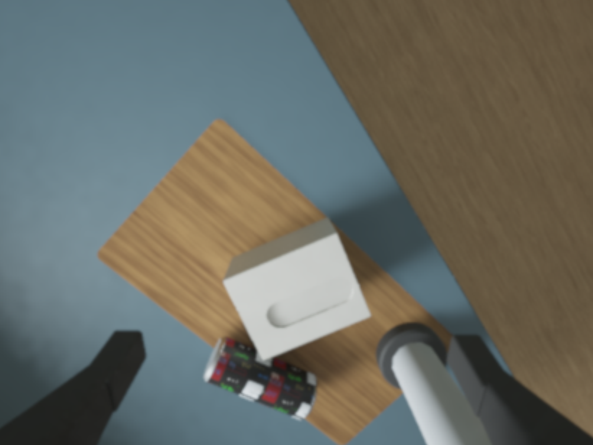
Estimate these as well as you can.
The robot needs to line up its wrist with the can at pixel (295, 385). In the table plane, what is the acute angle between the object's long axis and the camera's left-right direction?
28°

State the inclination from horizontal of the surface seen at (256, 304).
0°

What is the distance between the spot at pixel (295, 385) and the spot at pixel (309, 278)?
0.150 meters

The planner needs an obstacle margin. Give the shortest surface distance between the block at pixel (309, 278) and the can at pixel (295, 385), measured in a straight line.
0.023 meters

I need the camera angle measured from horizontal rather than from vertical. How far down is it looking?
75°

